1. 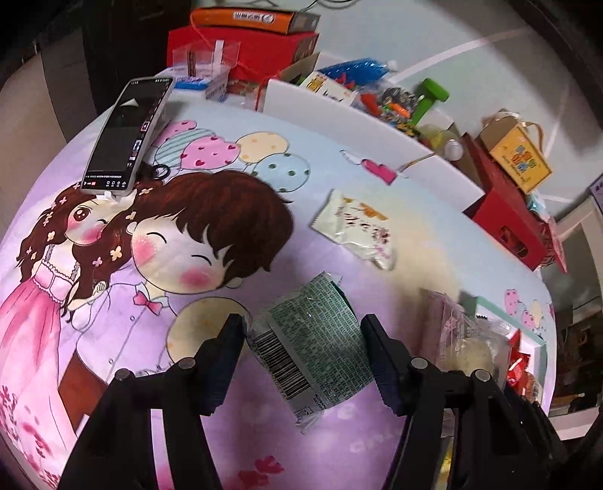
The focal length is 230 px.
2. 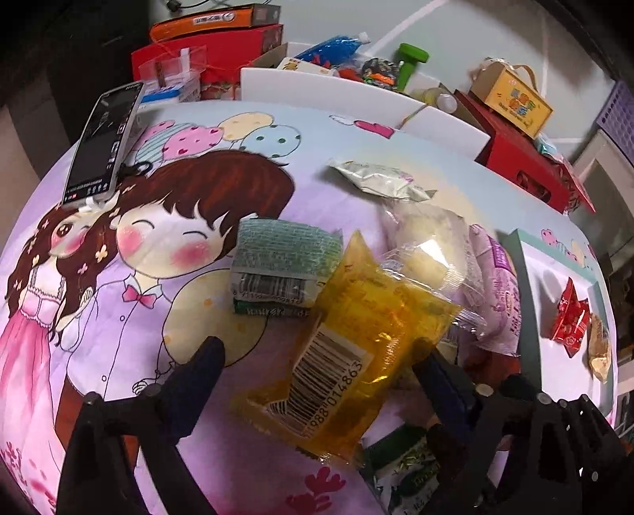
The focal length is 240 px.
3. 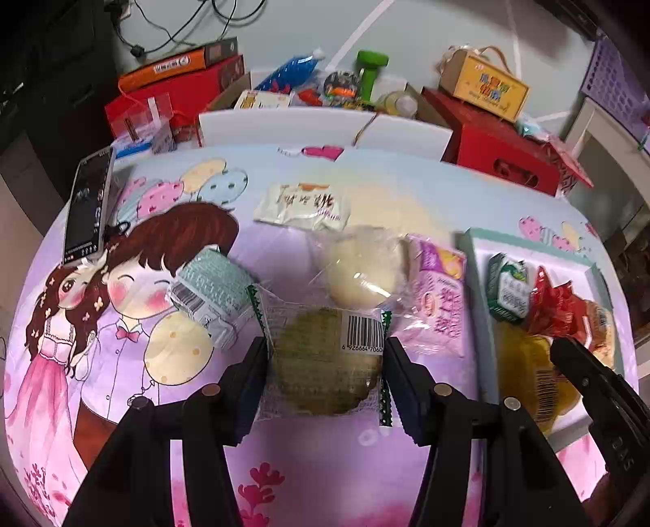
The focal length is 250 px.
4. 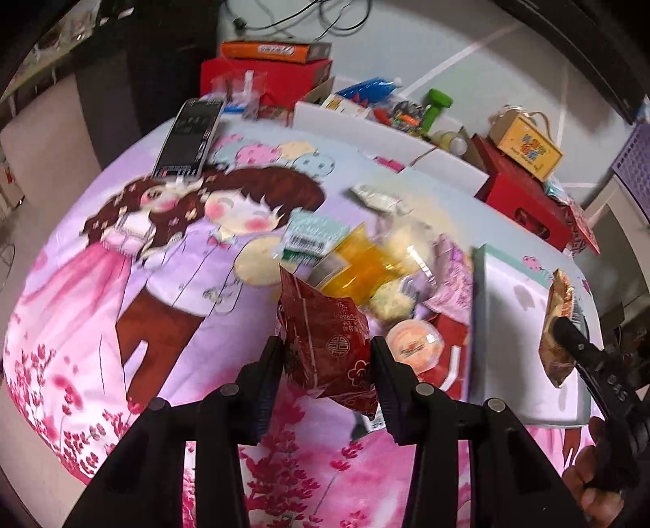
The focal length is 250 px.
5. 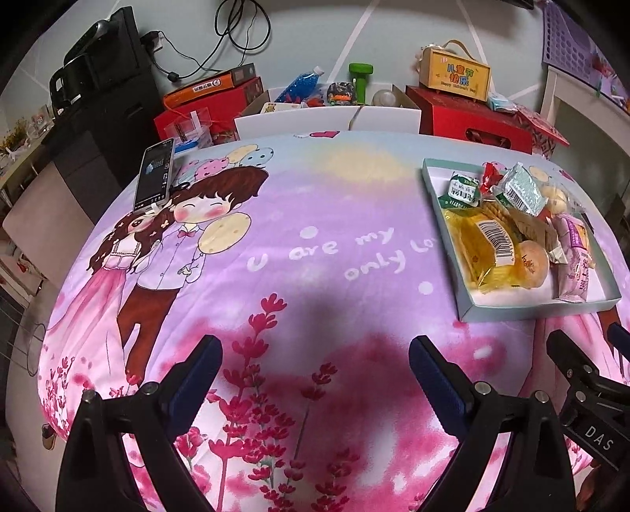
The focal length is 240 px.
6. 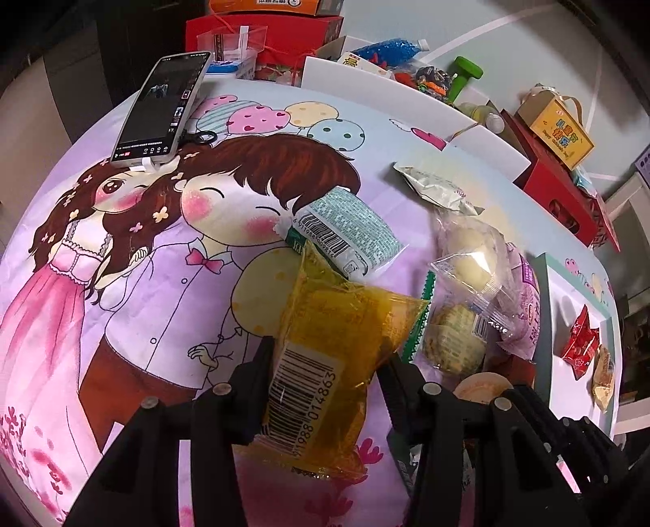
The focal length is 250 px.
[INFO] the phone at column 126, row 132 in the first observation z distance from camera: 175 millimetres
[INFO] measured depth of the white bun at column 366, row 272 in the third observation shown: 169 millimetres
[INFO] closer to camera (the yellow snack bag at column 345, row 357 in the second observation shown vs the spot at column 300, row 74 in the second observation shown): the yellow snack bag at column 345, row 357 in the second observation shown
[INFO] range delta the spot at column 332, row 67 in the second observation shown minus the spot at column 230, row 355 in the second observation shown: 261 millimetres
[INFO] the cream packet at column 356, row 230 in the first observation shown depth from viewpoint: 214 millimetres
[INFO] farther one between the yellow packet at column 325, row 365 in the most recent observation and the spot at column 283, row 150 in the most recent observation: the spot at column 283, row 150 in the most recent observation
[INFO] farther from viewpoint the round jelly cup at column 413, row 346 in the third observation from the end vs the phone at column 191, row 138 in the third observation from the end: the phone
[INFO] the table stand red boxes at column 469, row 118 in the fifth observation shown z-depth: 403 millimetres
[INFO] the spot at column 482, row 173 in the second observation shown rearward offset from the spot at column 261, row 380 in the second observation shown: 161 millimetres
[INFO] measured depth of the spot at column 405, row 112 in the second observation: 288 millimetres
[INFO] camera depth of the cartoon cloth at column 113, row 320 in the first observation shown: 138 millimetres
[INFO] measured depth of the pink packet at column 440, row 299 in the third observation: 166 millimetres
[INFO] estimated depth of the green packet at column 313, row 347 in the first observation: 102 millimetres
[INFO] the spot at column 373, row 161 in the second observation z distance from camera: 226 millimetres
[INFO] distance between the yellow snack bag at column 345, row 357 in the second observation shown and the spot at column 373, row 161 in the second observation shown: 210 millimetres
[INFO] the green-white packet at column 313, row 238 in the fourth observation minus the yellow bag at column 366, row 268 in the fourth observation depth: 42 millimetres
